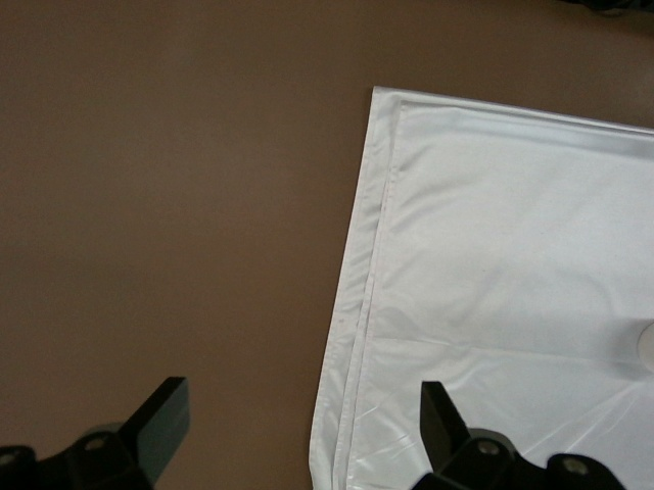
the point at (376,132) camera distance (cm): 58.1
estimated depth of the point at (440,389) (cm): 14.2
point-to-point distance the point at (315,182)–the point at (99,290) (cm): 37.9
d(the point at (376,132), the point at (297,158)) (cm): 12.2
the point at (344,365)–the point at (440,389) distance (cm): 49.5
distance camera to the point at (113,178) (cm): 60.2
